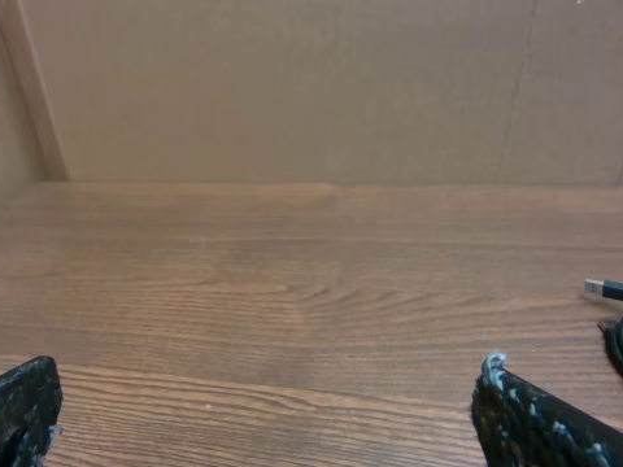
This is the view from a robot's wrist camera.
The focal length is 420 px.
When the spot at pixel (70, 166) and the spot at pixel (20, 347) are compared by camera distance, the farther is the spot at pixel (70, 166).
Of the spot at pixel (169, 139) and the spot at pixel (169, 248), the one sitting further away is the spot at pixel (169, 139).
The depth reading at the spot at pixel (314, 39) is 53.7 centimeters.
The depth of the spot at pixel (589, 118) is 55.1 centimeters.
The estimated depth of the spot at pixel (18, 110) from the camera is 63.4 centimeters.
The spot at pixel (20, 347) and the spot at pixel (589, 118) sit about 67.6 centimeters from each other.
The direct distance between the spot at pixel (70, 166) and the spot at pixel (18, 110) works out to 11.6 centimeters.
